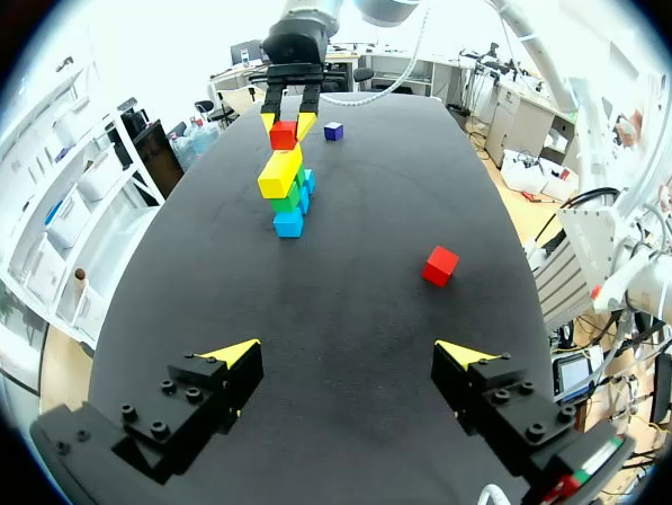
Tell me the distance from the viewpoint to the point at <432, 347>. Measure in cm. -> 21.7
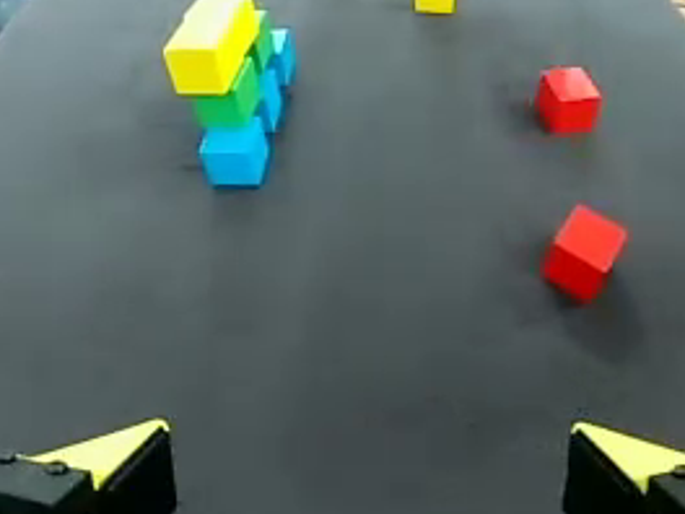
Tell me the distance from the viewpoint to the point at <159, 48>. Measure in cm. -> 41.3
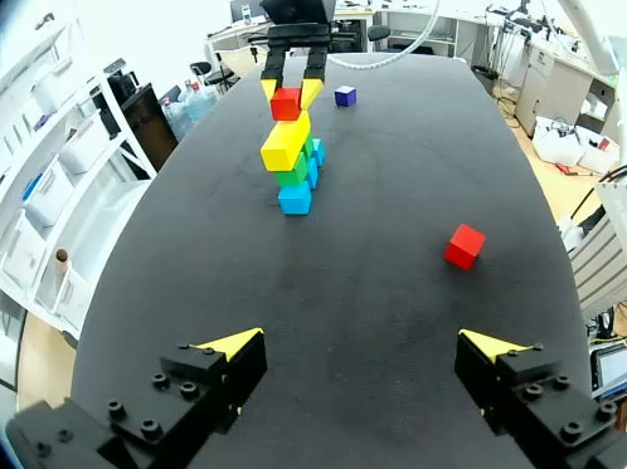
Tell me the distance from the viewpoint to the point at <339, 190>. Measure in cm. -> 34.0
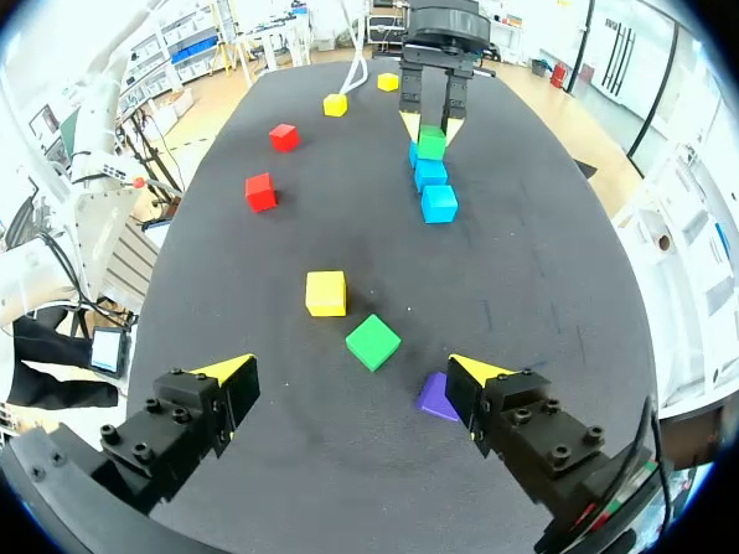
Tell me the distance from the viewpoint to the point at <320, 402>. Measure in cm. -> 19.6
